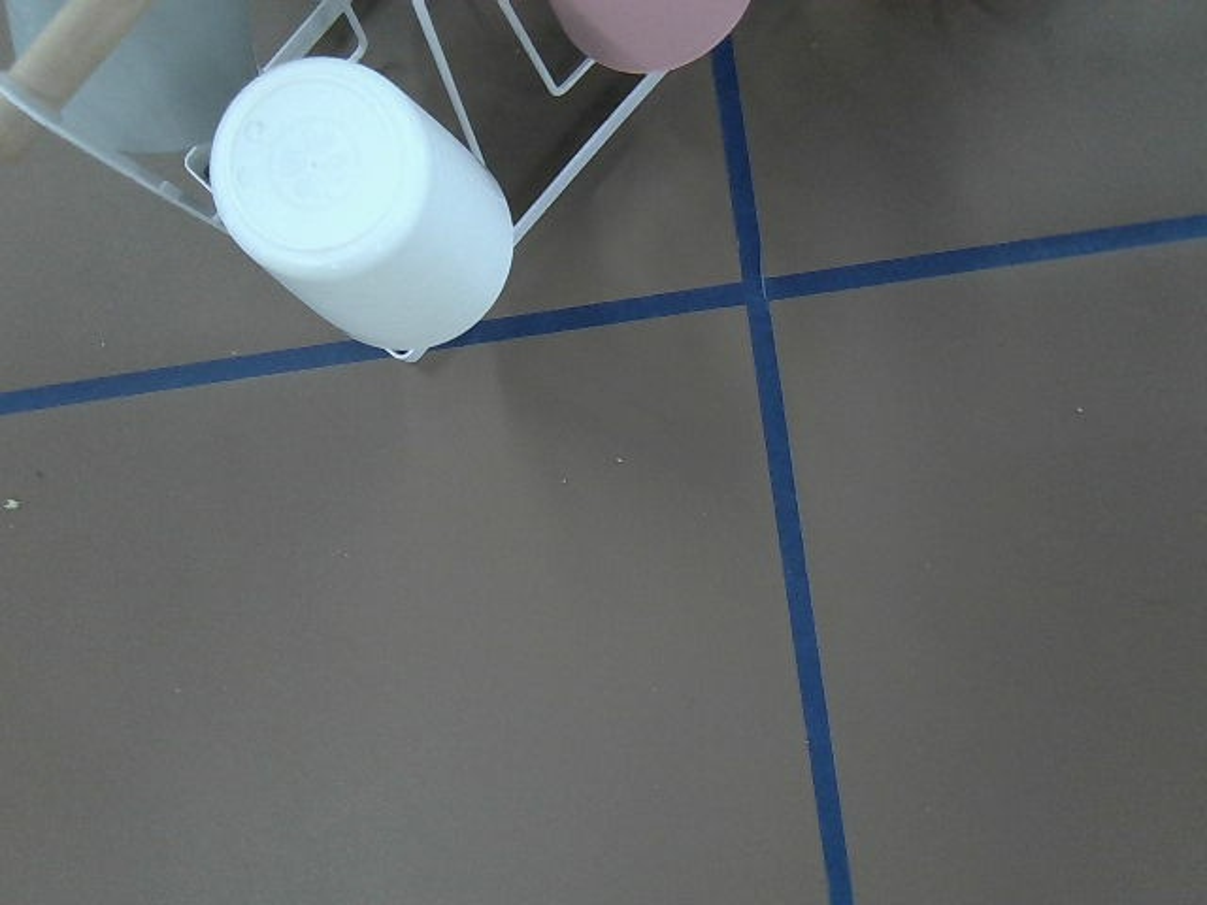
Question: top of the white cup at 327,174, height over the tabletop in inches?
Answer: 6.5 inches.

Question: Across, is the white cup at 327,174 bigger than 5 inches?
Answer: No.

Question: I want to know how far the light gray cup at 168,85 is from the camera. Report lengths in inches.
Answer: 11.0 inches.

